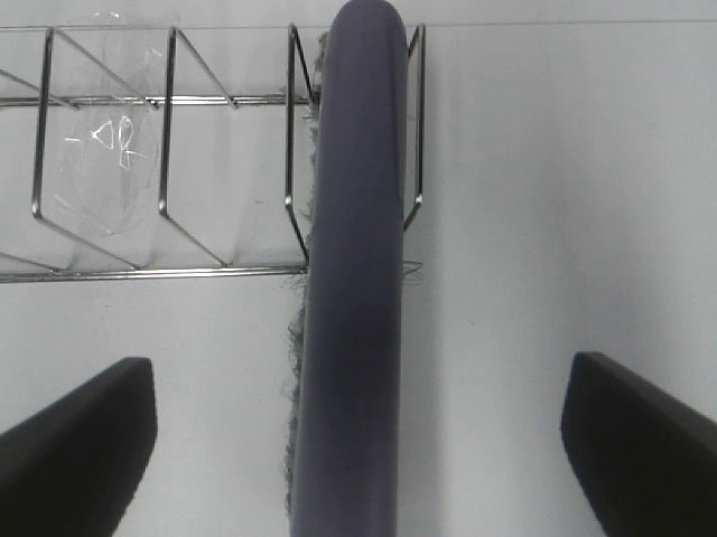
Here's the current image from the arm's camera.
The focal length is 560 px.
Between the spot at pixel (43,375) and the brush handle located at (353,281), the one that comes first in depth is the brush handle located at (353,281).
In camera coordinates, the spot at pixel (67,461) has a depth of 9 centimetres.
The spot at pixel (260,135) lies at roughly 28 centimetres from the camera.
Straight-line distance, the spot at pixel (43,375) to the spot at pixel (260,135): 15 centimetres.
